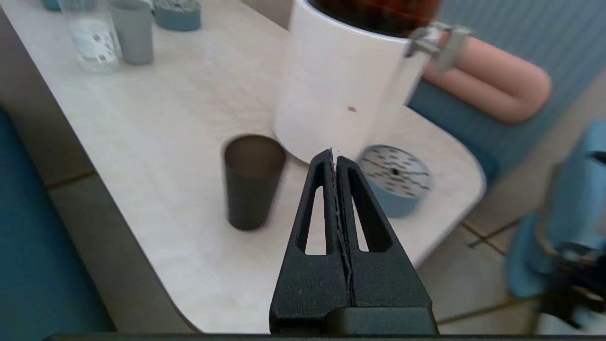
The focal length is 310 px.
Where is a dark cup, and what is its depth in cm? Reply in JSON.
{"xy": [253, 153], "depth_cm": 39.0}
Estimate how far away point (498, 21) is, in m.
1.079
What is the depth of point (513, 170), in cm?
131.2
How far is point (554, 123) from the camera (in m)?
1.136
